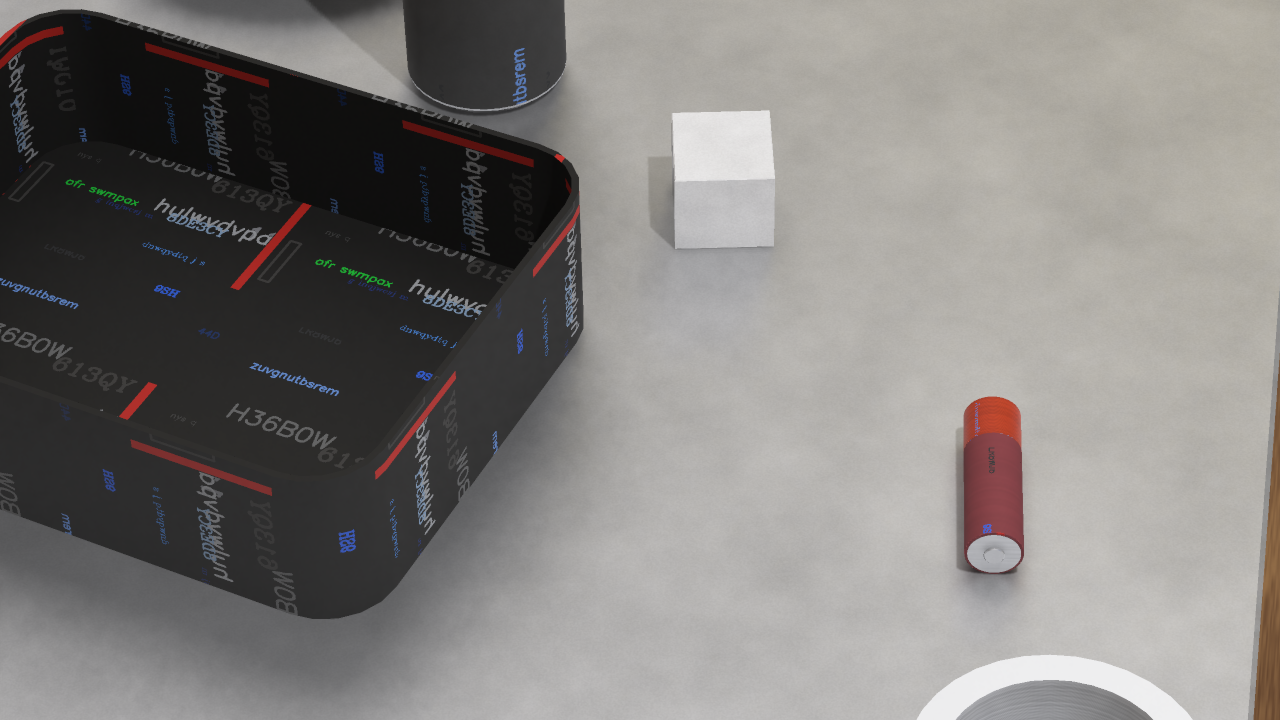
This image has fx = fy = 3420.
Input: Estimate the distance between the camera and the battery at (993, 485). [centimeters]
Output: roughly 121 cm
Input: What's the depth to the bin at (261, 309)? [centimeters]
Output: roughly 131 cm
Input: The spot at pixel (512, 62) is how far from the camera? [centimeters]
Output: roughly 138 cm
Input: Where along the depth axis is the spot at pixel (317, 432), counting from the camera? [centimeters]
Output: roughly 126 cm
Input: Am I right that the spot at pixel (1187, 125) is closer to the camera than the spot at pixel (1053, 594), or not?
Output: nope
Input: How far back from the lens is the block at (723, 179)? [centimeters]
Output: roughly 132 cm
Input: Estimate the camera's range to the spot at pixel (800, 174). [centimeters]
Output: roughly 137 cm
